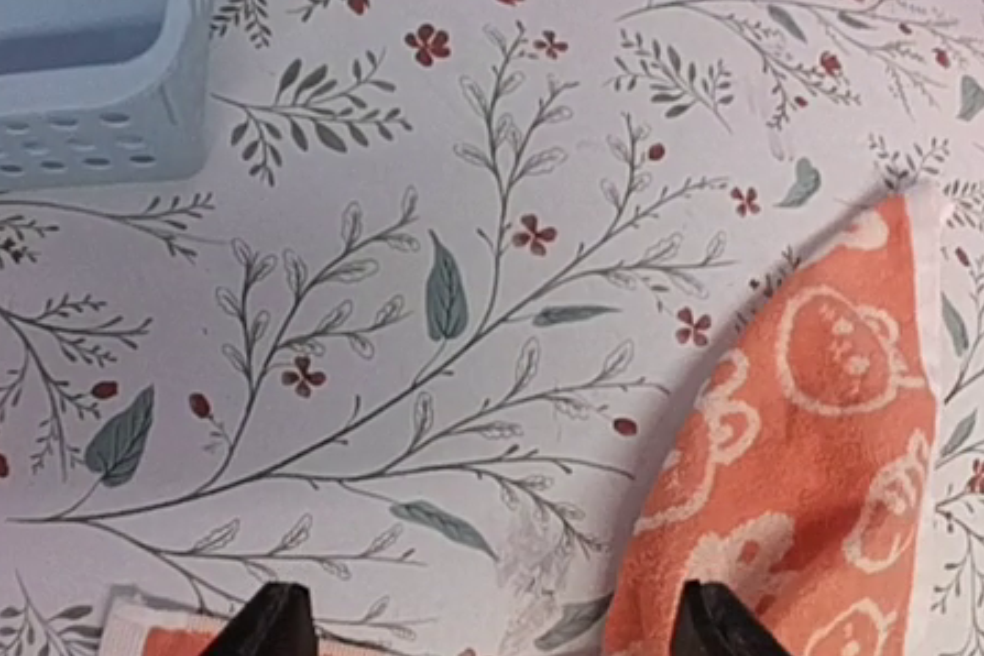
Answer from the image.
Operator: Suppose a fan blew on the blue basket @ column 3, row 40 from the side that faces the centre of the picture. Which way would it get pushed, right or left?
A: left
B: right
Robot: A
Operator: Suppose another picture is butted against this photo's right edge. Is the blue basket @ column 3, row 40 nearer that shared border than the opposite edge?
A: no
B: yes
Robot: A
